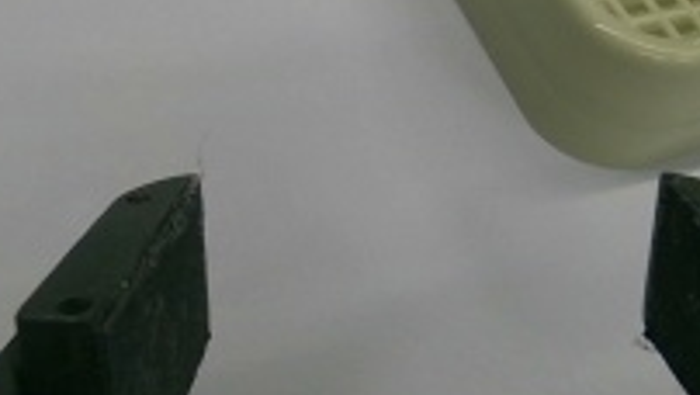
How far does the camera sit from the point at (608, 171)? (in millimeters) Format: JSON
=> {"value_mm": 167}
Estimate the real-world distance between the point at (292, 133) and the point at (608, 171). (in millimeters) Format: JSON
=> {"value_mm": 71}
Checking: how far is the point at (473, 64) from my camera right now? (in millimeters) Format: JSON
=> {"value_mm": 181}
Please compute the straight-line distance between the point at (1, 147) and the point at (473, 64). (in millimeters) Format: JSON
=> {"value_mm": 107}
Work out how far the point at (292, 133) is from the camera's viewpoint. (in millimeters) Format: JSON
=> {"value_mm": 164}
